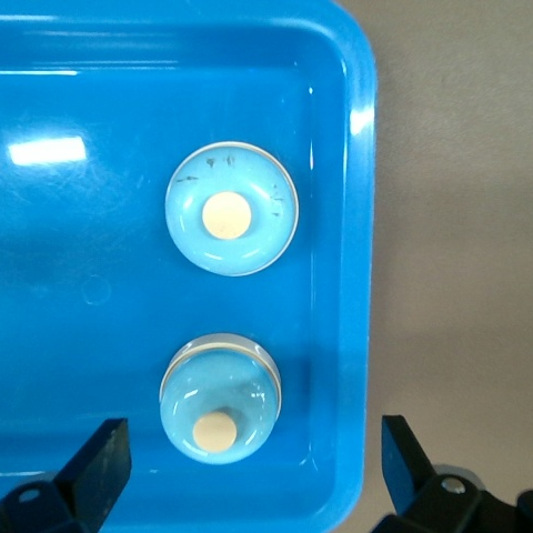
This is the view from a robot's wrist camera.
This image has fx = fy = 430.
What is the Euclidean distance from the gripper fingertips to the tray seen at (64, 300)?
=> Around 128mm, I'd say.
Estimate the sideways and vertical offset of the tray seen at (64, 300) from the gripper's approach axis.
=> It's 103mm to the left and 36mm up.
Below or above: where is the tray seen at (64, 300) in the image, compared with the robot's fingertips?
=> The tray seen at (64, 300) appears above the robot's fingertips in the image.
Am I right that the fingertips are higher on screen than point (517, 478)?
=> Yes.
